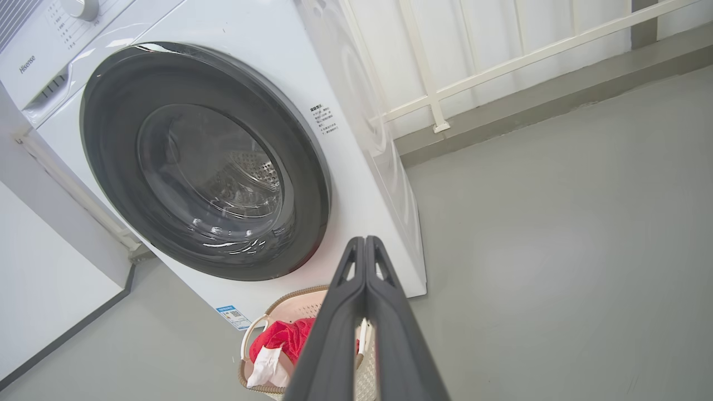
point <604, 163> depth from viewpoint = 72.6 centimeters
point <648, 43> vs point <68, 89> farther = Point <648, 43>
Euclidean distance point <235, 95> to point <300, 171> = 14.4 centimeters
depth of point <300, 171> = 45.0 centimeters
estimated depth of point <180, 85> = 41.0 centimeters
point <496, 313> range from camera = 53.0 centimeters
